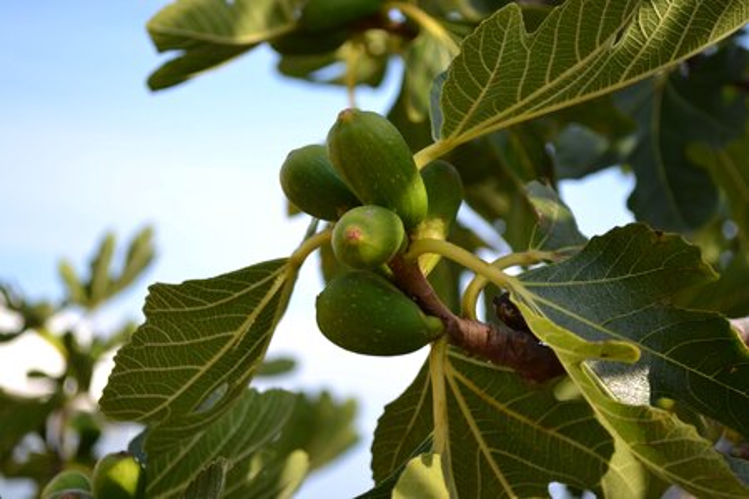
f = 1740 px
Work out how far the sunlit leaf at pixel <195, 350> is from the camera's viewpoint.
I'd say 634 mm.
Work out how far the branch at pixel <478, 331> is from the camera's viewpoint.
I'd say 609 mm.
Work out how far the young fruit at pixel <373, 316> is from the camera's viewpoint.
I'd say 576 mm.
